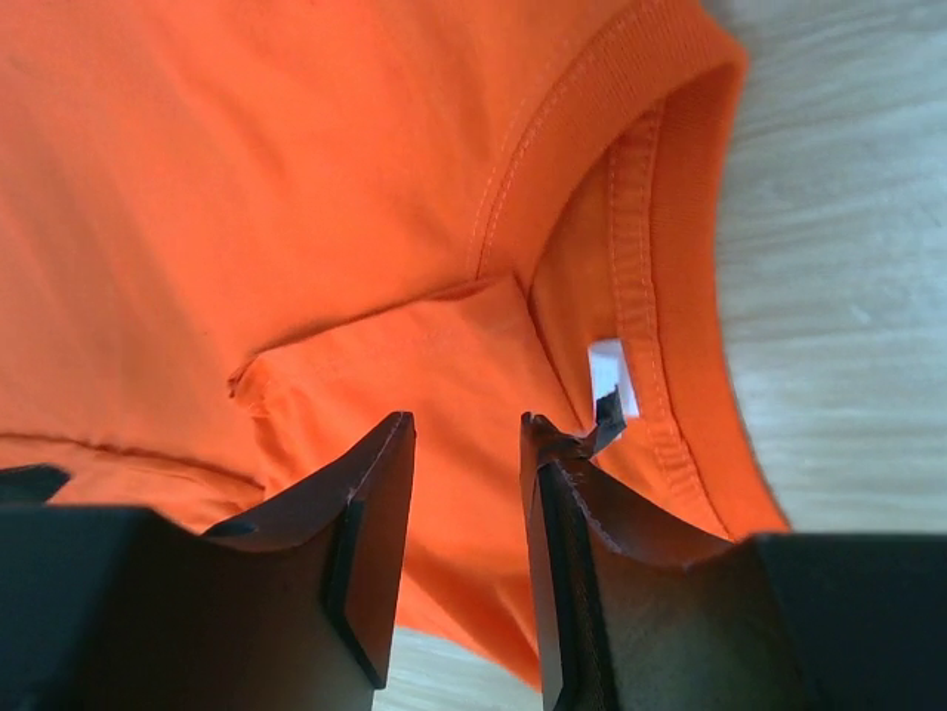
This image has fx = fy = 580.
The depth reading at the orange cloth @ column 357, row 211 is 7.6 inches.
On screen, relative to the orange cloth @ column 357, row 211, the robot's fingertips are lower.
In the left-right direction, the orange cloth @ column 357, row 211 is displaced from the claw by 1.5 inches to the left.
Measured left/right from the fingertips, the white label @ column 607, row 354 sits 1.6 inches to the right.
